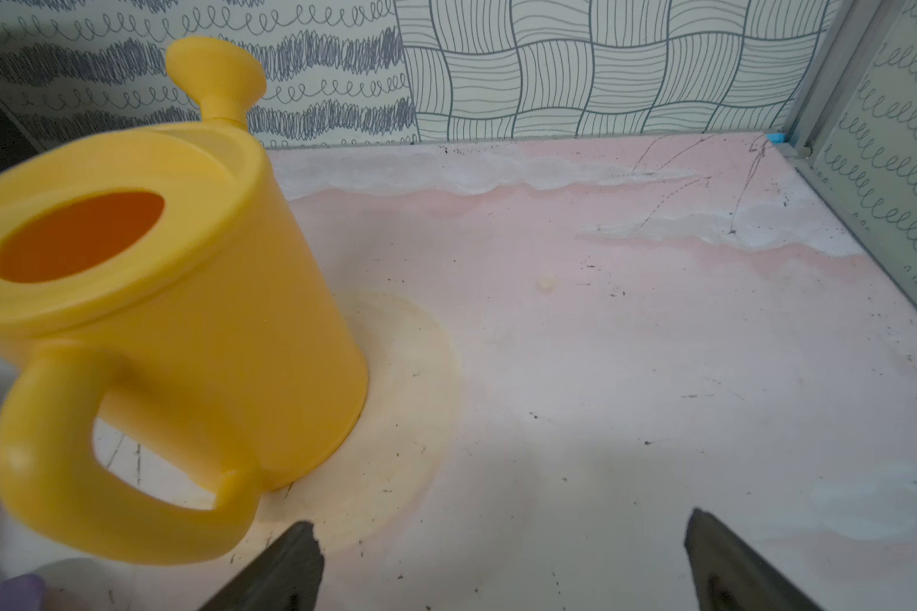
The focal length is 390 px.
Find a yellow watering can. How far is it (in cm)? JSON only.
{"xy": [134, 275], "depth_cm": 9.8}
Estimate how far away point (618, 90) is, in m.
0.384
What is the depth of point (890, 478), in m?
0.176
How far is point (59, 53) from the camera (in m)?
0.361
